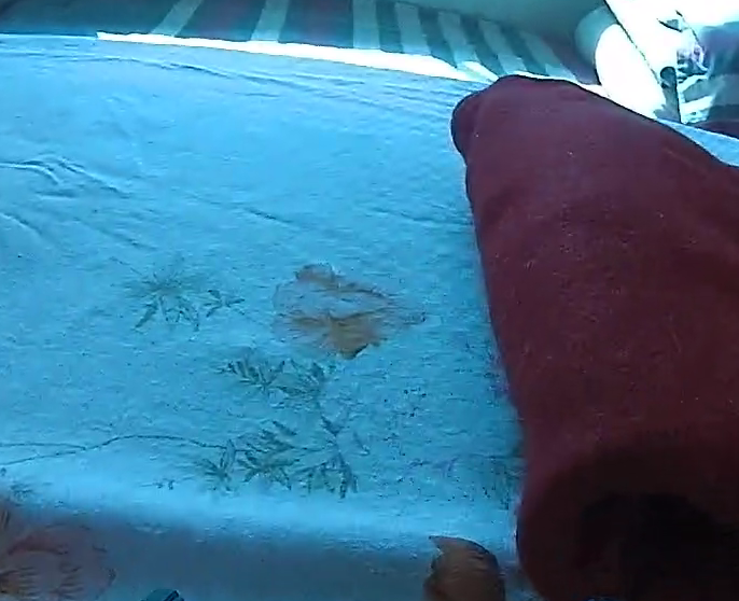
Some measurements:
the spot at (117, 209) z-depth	35 centimeters
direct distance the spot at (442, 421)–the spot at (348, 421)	3 centimeters
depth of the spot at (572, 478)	16 centimeters
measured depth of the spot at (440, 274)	34 centimeters
